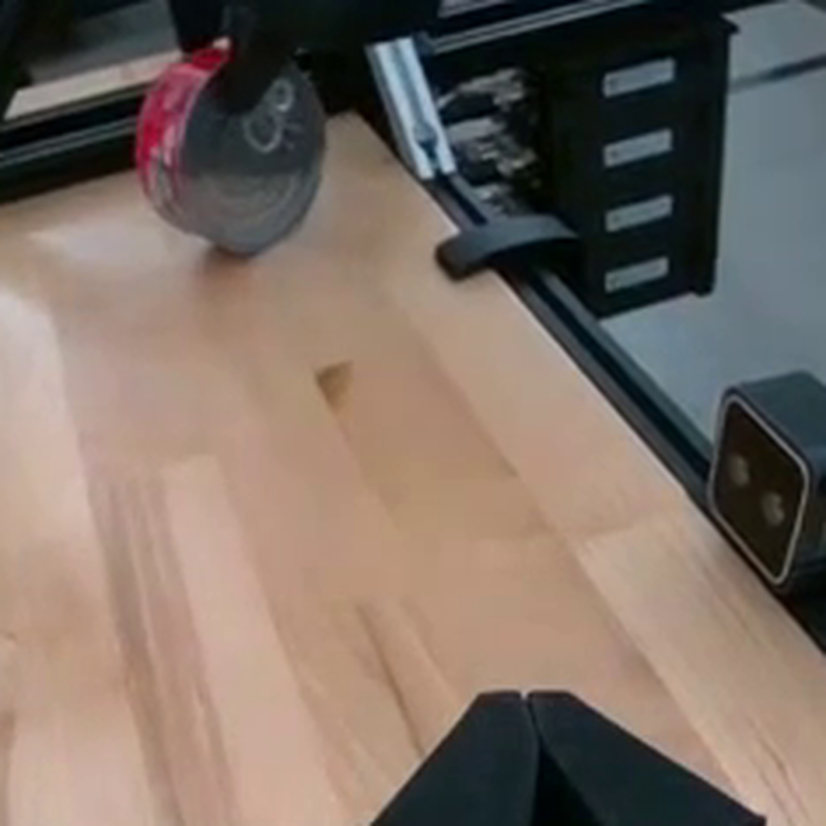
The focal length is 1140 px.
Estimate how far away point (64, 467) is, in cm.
42.5
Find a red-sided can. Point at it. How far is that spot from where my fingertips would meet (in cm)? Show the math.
Where the fingertips would meet: pixel (523, 764), depth ≈ 11.0 cm
Red-sided can: pixel (225, 166), depth ≈ 49.2 cm
Ahead = object depth − fingertip depth = 49.2 − 11.0 = 38.2 cm
Right of the fingertips ≈ -9.4 cm
Down from the fingertips ≈ -19.3 cm
Straight-line distance = √(ahead² + right² + down²) = √(38.2² + (-9.4)² + (-19.3)²) = 43.8 cm
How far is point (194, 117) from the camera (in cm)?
47.9
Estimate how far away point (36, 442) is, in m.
0.440
